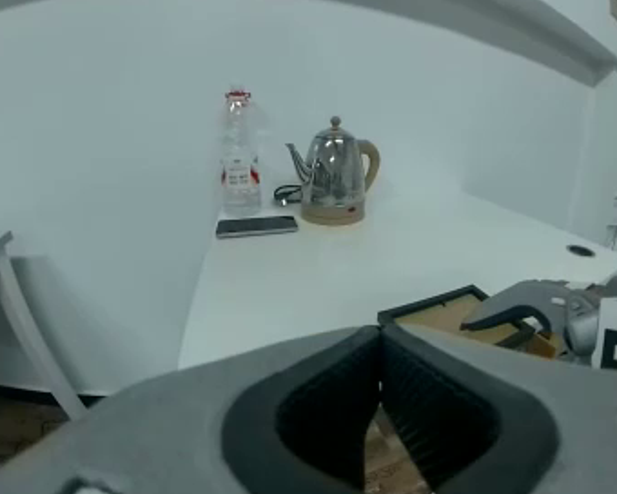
1. Given the surface at [358, 318] and the phone seen at [256, 224], return the one farther from the camera. Tell me briefly.
The more distant is the phone seen at [256, 224].
2. what depth is the kettle seen at [334, 175] at
Tell me briefly.
That's 59.4 centimeters.
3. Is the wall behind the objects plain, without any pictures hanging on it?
Yes, it's plain.
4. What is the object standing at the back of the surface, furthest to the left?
It is a clear plastic bottle with a red ring near its top.
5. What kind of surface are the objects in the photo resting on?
They are resting on a plain white tabletop.
6. please estimate depth for the bottle seen at [238, 158]
Tell me briefly.
Close to 60.8 centimeters.
